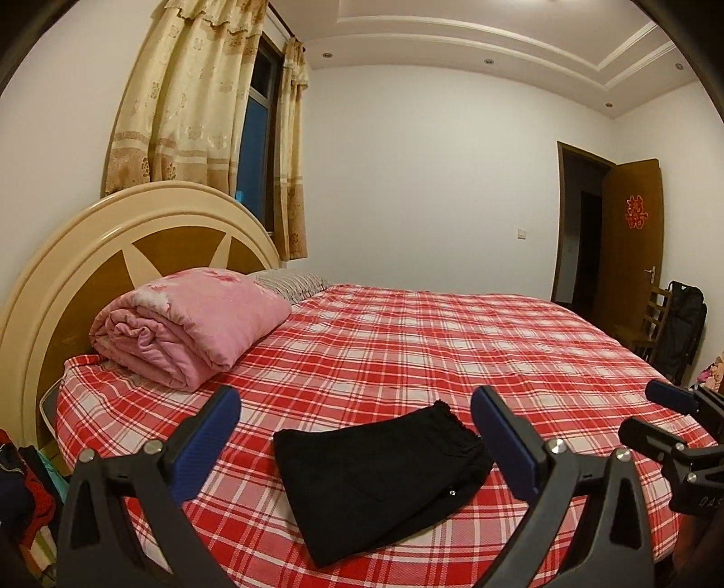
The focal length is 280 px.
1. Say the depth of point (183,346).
20.0 in
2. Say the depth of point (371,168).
87.4 in
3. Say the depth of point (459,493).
12.0 in
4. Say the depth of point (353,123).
83.4 in
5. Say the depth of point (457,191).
85.3 in
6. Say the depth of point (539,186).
78.7 in
